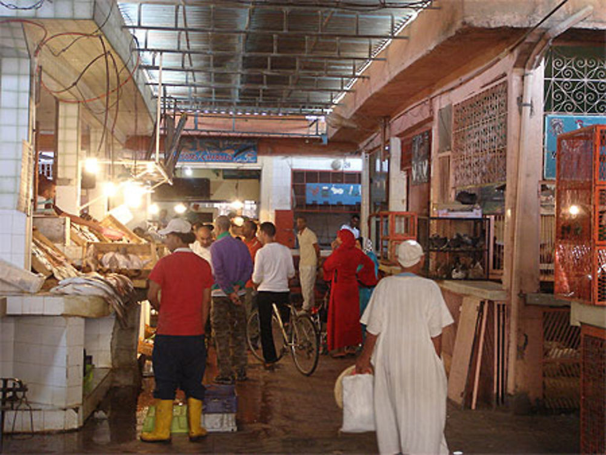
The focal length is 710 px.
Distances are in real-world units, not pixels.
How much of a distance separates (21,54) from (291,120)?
11214mm

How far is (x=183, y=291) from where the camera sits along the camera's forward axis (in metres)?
5.84

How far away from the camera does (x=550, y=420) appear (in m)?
6.93

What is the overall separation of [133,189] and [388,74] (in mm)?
5390

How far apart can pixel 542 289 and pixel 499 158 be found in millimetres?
1466

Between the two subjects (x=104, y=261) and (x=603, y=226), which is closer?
(x=603, y=226)

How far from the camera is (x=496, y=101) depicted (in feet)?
25.4

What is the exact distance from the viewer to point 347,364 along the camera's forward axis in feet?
31.7

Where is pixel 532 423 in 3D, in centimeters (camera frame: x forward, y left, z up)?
(682, -221, -189)

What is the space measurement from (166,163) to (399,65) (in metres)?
4.41

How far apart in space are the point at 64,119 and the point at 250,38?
308 cm

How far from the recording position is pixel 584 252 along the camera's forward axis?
5.26 m

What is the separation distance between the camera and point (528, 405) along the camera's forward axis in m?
7.16

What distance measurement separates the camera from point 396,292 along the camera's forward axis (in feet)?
15.6

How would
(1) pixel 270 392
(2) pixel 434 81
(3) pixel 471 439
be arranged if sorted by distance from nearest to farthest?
(3) pixel 471 439
(1) pixel 270 392
(2) pixel 434 81

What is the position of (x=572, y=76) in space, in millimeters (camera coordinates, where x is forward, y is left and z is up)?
(7508, -2864, 1607)

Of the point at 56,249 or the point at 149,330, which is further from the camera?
the point at 149,330

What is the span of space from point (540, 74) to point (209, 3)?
3554mm

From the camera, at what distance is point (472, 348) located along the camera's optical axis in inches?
285

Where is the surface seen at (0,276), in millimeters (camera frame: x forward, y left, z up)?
(6027, 2573, -418)

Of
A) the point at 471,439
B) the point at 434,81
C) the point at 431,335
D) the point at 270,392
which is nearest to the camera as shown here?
the point at 431,335

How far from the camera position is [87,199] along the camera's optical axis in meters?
14.4

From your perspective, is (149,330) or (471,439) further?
(149,330)
